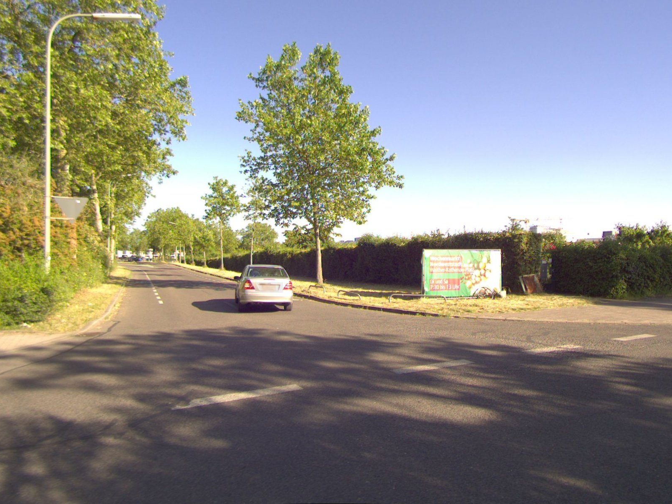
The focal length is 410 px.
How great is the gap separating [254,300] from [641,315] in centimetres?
1090

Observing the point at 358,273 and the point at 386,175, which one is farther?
the point at 358,273

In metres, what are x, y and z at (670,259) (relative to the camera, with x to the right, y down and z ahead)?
(15.08, 0.32, 18.70)

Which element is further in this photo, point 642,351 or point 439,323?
point 439,323

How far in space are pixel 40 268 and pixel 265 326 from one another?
5.60 meters

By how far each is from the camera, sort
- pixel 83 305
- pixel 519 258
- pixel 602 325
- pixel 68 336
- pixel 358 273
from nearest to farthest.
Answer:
pixel 68 336
pixel 602 325
pixel 83 305
pixel 519 258
pixel 358 273

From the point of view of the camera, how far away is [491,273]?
16652 millimetres

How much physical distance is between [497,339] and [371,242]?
20.3m

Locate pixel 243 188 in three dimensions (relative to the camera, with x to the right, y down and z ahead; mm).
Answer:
(-7547, -4998, 33783)

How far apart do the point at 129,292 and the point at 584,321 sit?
17.6 metres

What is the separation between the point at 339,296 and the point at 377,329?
22.9 feet

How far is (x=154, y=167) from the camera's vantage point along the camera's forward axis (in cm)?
3009

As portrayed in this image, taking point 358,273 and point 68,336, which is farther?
point 358,273

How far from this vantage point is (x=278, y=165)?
1882cm

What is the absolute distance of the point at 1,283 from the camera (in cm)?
912

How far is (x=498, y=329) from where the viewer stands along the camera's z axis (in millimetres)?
9262

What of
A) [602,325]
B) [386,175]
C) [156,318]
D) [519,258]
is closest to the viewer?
[602,325]

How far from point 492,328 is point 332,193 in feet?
38.2

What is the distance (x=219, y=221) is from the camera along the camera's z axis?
150ft

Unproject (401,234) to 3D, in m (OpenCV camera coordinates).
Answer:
(3.99, -0.99, 25.34)

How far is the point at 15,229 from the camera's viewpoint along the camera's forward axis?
13.3 m

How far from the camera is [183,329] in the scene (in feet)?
30.0

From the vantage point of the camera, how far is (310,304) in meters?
14.0
